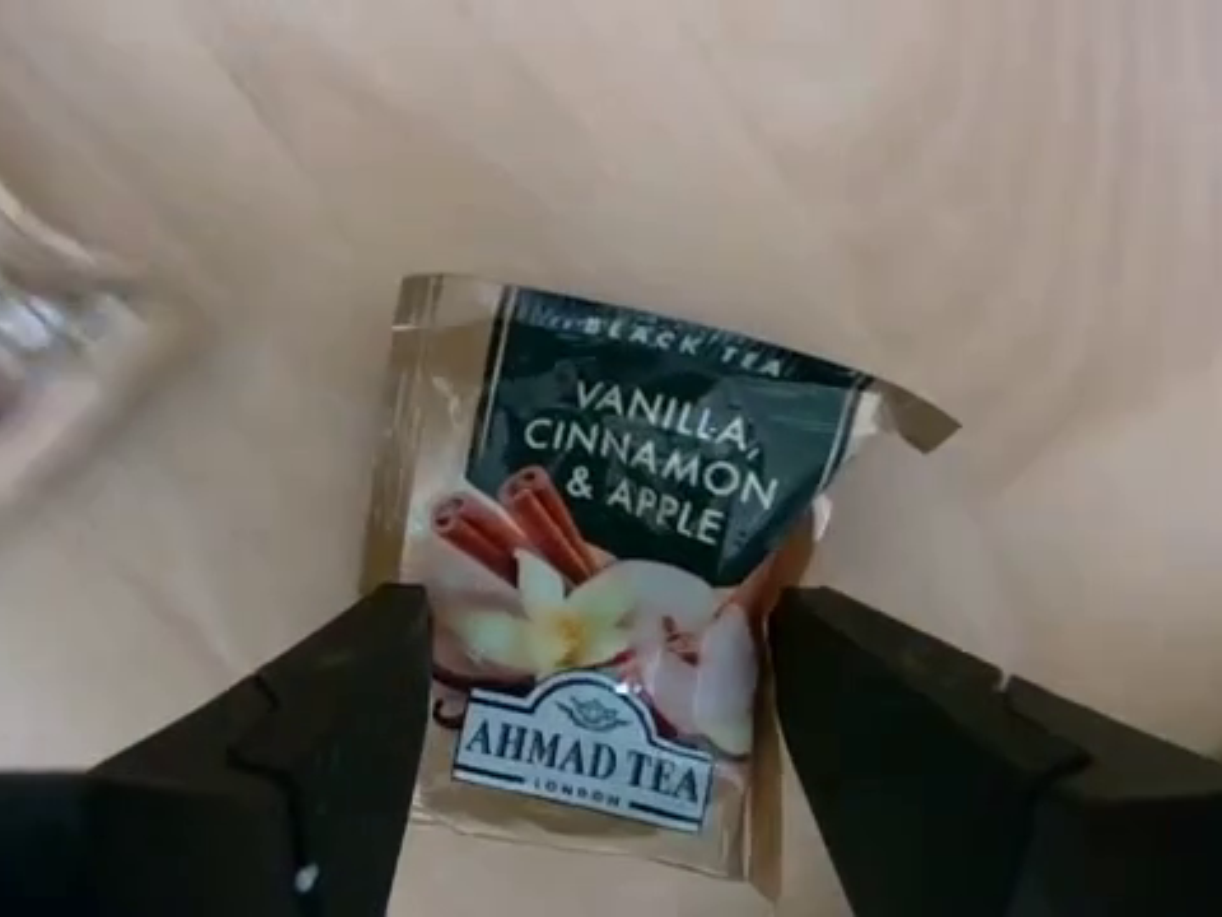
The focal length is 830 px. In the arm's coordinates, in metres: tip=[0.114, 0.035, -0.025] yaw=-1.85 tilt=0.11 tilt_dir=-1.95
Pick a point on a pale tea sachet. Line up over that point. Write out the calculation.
Pale tea sachet: at (630, 523)
Where the gripper would land: (601, 605)
Gap right in the picture ≈ 0.000 m
Gap up in the picture ≈ 0.017 m
Picture right, in the arm's axes = (cos(yaw), sin(yaw)) = (cos(-1.85), sin(-1.85)) = (-0.276, -0.961)
Picture up, in the arm's axes = (-sin(yaw), cos(yaw)) = (0.961, -0.276)
Move = gap right × picture right + gap up × picture up = 0.000 × (-0.276, -0.961) + 0.017 × (0.961, -0.276) = (0.016, -0.005) m
Goal = tip + move = (0.114, 0.035) + (0.016, -0.005) = (0.130, 0.030) m
Length of the move = √(0.016² + (-0.005)²) = 0.017 m
Already lined up (within 0.02 m)? 0.017 < 0.02, so yes
